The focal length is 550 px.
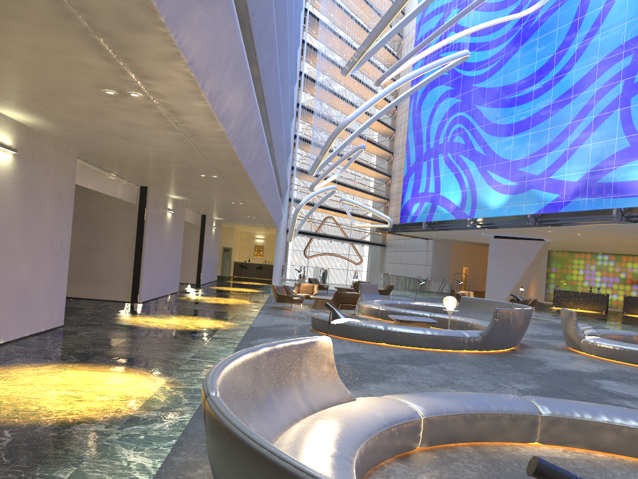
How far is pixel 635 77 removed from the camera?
2359 cm

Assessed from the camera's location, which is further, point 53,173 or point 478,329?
point 478,329

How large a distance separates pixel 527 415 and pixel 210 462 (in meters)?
3.86

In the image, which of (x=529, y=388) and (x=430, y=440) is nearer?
(x=430, y=440)

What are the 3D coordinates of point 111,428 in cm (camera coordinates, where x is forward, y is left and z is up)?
(512, 193, -157)

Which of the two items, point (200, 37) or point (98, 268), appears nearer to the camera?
point (200, 37)

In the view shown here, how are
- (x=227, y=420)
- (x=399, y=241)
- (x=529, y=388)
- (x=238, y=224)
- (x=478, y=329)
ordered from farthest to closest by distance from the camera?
(x=399, y=241) > (x=238, y=224) > (x=478, y=329) > (x=529, y=388) > (x=227, y=420)

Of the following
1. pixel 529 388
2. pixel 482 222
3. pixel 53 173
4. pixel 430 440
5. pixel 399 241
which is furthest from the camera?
pixel 399 241

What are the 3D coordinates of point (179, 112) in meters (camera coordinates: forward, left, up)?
(7.14, 1.80, 1.88)

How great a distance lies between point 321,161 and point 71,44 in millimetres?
22572

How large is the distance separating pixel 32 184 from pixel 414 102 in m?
36.5

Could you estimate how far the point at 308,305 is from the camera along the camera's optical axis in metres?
20.0

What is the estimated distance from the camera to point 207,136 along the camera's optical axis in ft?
28.0

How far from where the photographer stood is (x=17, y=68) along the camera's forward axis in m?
5.81

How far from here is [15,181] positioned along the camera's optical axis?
28.1 ft

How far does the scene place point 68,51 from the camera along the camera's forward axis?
5161mm

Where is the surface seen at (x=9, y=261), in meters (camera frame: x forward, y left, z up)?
(8.57, 4.80, -0.04)

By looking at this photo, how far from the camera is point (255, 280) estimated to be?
35.8m

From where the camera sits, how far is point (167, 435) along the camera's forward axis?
16.6 feet

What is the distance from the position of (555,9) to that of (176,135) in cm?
2680

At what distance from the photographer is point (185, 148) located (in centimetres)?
969

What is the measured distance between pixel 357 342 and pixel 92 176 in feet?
23.2

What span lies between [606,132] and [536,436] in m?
23.3
